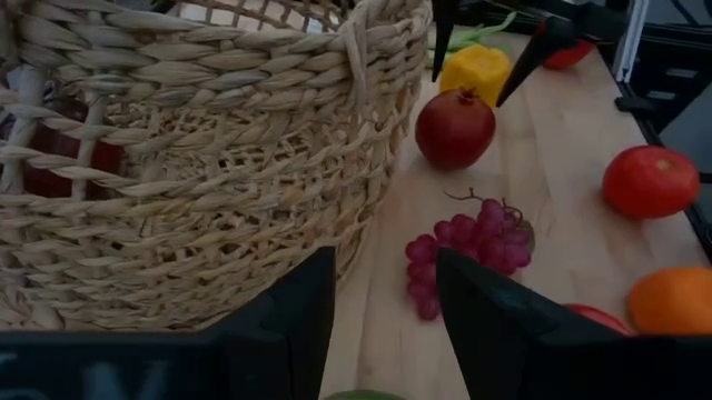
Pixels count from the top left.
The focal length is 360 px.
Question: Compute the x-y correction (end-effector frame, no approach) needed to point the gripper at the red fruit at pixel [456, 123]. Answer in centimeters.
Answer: 8.6 cm to the right; 0.8 cm up.

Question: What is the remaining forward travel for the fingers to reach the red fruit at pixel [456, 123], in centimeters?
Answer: 26.6 cm.

